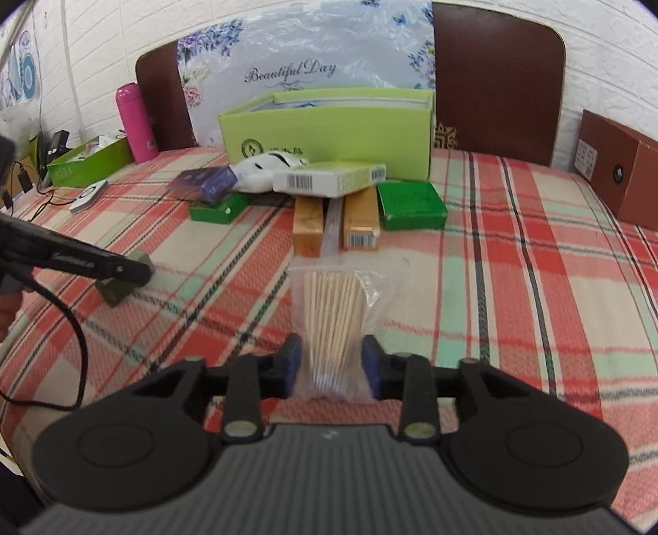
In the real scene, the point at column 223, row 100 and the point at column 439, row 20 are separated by 41.1 cm, point to point.
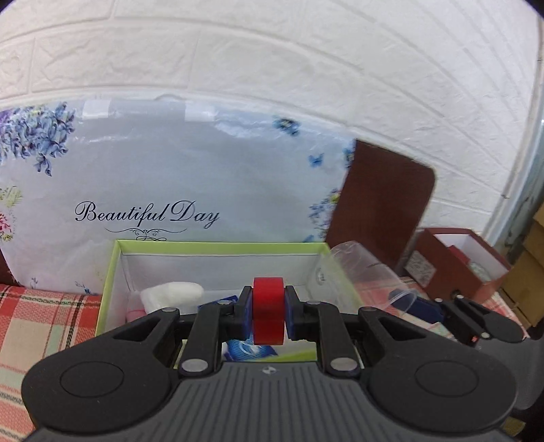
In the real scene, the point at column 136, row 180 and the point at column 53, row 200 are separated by 10.9 cm, point to point.
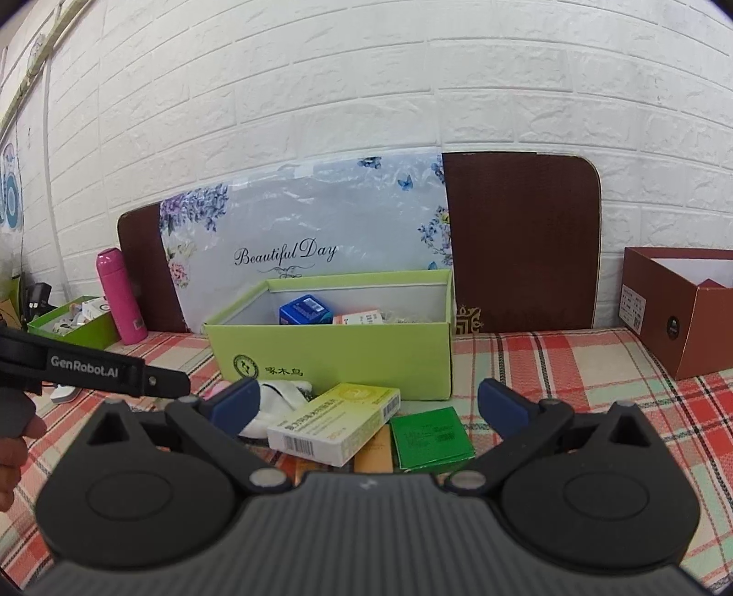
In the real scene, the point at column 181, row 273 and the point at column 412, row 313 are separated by 40.7 cm, point to point.
